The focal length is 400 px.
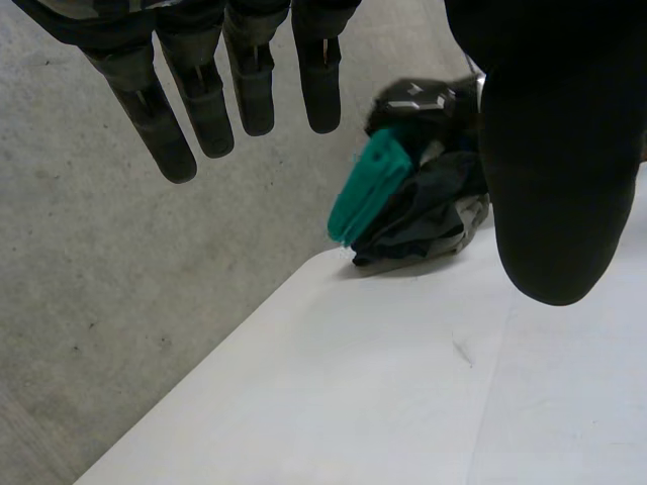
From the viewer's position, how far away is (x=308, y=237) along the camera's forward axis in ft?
3.380

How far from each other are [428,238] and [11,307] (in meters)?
0.589

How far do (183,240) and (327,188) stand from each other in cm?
49.0

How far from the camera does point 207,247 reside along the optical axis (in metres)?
0.799

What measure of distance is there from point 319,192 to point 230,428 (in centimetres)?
73.9

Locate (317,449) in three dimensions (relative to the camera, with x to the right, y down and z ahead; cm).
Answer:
(-0.6, 19.1, 37.0)

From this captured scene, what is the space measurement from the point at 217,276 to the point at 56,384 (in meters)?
0.323

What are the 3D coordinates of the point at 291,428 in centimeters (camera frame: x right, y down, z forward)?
(-3.5, 19.3, 41.6)

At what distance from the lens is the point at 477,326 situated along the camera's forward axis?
16.69 inches

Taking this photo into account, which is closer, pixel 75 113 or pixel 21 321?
pixel 21 321

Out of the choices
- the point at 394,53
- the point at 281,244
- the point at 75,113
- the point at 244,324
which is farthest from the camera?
the point at 394,53

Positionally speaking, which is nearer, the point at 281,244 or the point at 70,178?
the point at 70,178

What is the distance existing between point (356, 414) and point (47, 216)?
1.773ft

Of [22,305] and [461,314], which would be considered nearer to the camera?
[461,314]

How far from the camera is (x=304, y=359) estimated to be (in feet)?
1.765

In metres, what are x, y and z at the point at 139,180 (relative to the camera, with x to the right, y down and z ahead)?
(-0.337, -0.119, 0.718)

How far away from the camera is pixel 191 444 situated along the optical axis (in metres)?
0.484

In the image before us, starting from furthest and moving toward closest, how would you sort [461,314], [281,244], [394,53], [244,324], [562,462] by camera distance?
[394,53]
[281,244]
[244,324]
[461,314]
[562,462]

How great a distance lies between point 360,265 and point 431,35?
1830mm

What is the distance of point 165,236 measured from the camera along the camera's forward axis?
734mm

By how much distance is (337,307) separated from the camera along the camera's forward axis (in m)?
0.646

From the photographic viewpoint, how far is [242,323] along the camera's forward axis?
0.815 meters

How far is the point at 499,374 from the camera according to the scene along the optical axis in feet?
1.141
